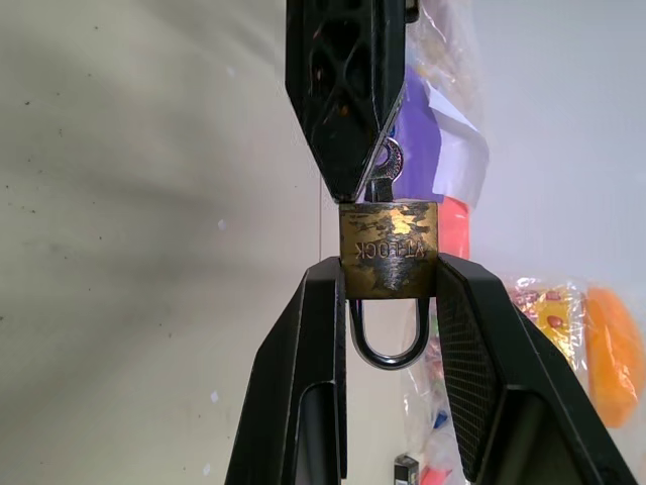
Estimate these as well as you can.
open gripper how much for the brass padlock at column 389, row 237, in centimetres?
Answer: Around 2.4 centimetres.
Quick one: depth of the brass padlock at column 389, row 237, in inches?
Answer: Around 3.7 inches.
